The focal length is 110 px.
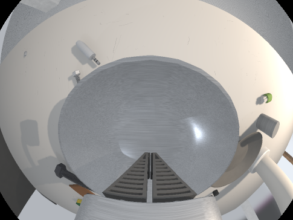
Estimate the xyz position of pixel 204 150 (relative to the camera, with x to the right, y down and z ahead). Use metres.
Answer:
(0.076, 0.054, 0.118)

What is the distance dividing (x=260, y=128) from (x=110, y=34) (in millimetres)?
292

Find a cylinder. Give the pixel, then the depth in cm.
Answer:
(263, 125), 10.5 cm

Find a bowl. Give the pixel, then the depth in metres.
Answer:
(149, 121), 0.124 metres

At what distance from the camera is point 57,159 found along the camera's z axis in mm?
164

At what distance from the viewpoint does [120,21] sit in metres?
0.092

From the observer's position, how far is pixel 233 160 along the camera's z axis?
0.486 ft

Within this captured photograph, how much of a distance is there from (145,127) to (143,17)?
134 millimetres

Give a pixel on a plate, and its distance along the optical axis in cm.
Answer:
(241,159), 14.9 cm

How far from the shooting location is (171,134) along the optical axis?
12.8 cm

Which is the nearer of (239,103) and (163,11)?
(163,11)

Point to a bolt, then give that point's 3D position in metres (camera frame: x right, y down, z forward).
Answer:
[77, 75], at (-0.085, -0.042, 0.106)

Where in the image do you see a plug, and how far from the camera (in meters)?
[87, 51], 0.094 meters

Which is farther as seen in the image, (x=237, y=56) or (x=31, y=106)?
(x=31, y=106)

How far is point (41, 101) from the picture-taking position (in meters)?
0.123

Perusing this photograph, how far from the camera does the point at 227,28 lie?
0.084 meters

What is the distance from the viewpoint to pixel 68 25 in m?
0.088

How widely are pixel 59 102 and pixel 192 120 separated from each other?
0.627ft

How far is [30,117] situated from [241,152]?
1.568 ft

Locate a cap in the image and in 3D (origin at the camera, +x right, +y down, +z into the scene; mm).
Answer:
[215, 193], at (189, 228, 178)

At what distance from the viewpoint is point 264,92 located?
10.7cm

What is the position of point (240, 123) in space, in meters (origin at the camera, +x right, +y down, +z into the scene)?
(0.159, 0.022, 0.126)
